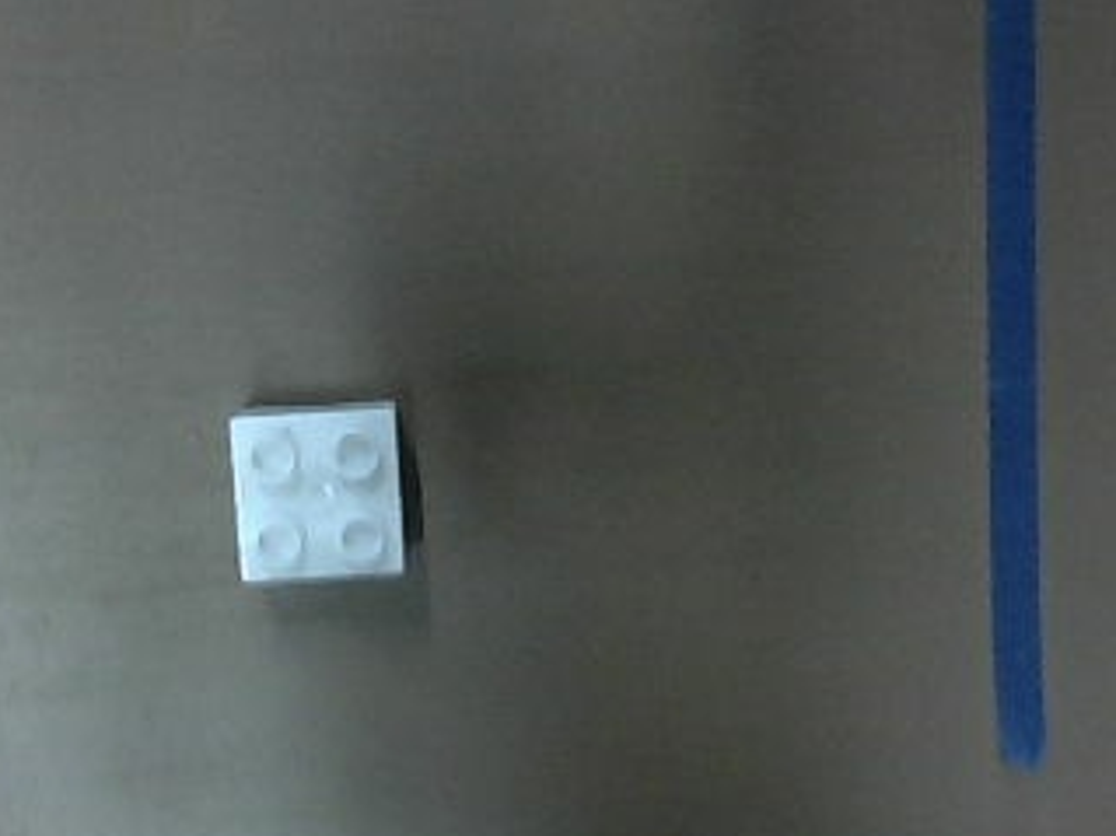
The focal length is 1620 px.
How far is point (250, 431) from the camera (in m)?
0.31
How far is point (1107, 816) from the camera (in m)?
0.34
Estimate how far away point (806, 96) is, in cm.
32.3
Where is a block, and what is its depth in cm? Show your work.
Location: (313, 470)
Opposite edges: (312, 406), (324, 577)
Size in the image = √((324 − 312)² + (577 − 406)²) = 171 px
Actual size ≈ 3.3 cm
Depth = focal length × actual size ÷ size in the image = 1620 × 3.3 ÷ 171 = 31.3 cm
